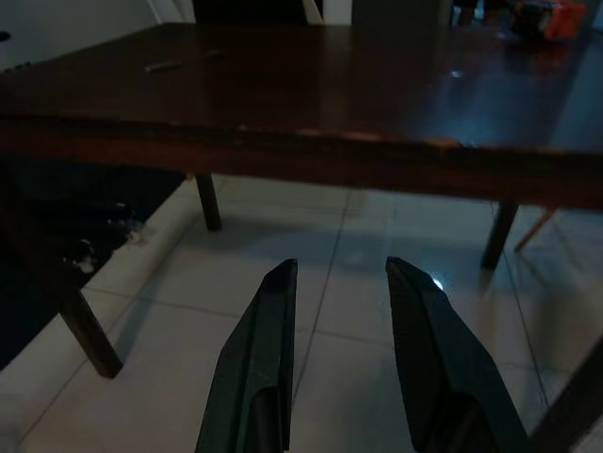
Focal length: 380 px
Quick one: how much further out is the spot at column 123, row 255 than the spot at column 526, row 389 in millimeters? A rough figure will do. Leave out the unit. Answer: 415
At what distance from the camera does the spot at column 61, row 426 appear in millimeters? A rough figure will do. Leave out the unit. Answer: 842
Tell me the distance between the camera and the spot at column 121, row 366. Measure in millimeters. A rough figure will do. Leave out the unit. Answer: 947
